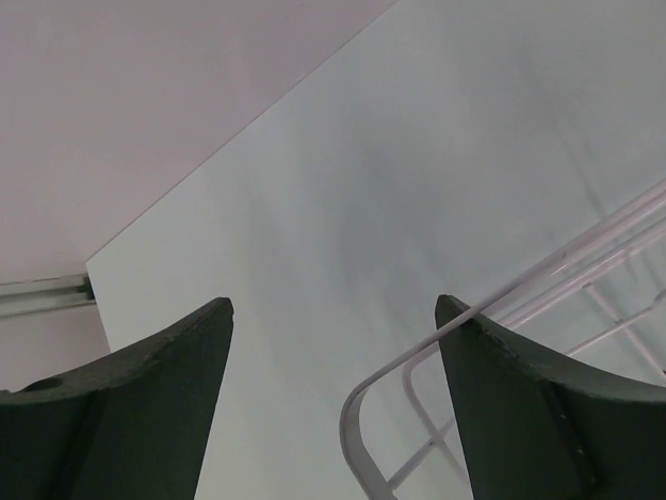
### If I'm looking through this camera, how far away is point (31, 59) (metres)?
0.187m

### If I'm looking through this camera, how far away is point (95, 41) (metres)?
0.191m

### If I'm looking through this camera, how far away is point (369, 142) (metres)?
0.235m

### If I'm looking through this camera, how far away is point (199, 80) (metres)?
0.239m

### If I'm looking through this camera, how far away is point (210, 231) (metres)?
0.314m

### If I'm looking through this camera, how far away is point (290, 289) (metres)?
0.276m

